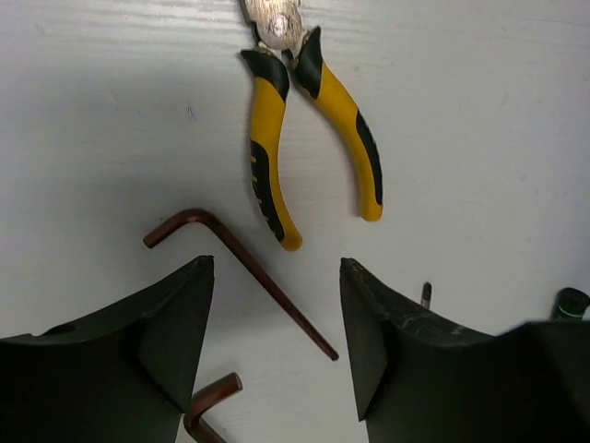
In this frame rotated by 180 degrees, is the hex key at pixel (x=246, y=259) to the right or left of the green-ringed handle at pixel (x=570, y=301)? Right
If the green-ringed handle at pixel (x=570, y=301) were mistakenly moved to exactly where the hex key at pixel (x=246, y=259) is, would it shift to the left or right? Left
